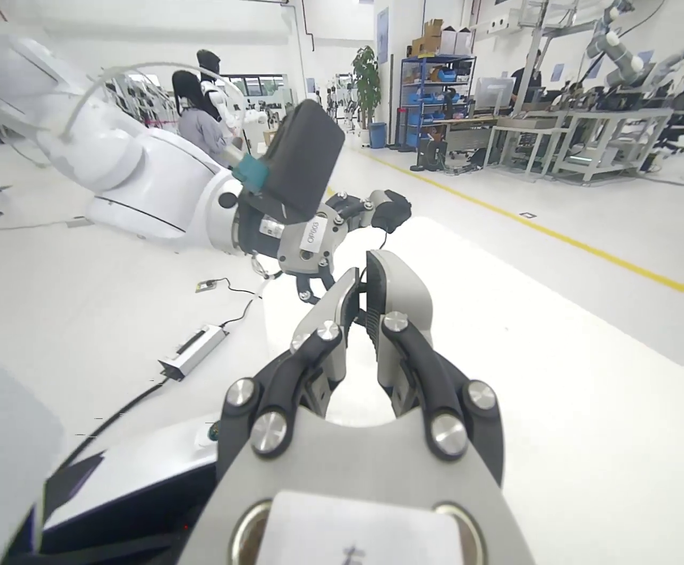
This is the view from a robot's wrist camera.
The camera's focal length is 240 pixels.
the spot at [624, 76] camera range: 262.4 cm.
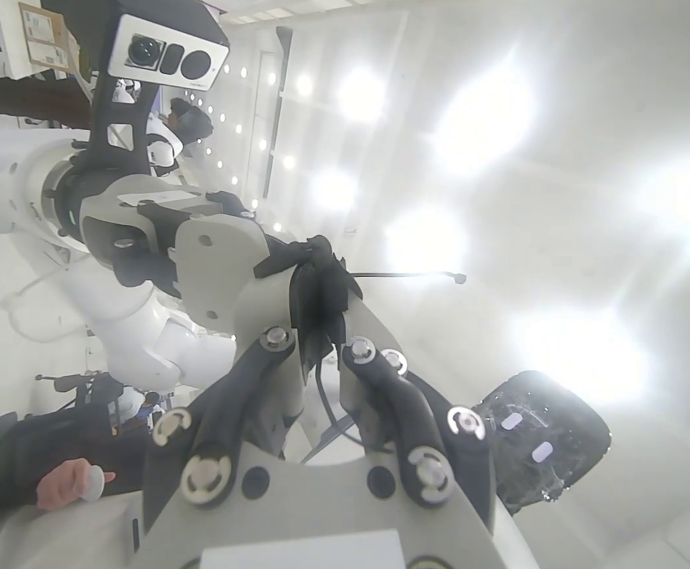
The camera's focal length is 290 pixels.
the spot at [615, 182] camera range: 292.6 cm.
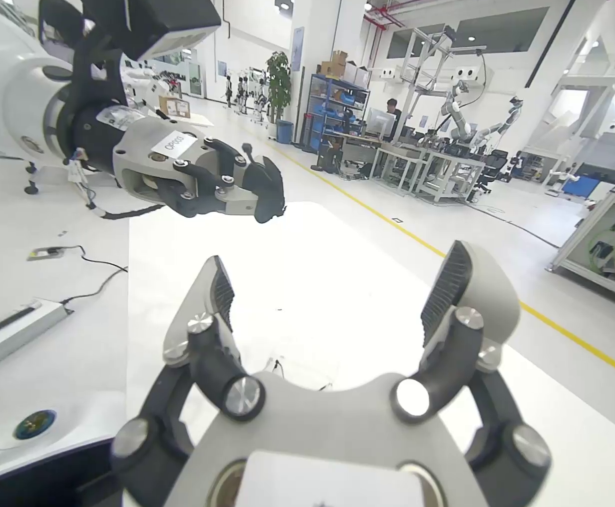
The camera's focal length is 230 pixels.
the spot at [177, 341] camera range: 8.1 cm.
